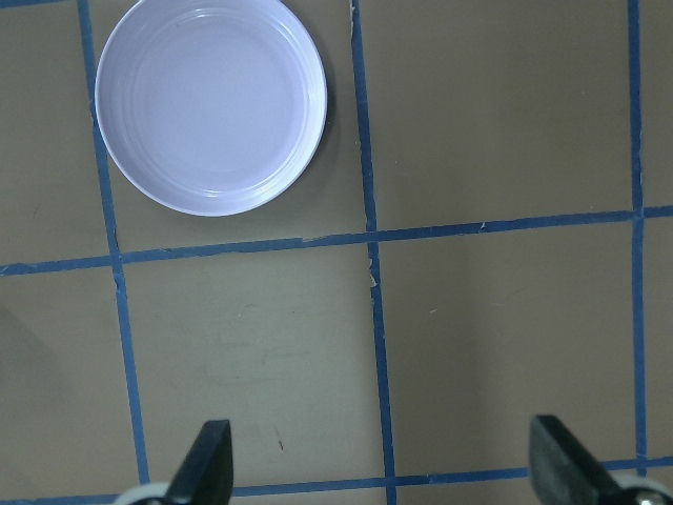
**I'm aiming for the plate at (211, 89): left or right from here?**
left

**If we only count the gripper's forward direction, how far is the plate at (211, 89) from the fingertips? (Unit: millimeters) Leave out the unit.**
300

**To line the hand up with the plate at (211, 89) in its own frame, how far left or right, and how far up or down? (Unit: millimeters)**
130 left and 173 up

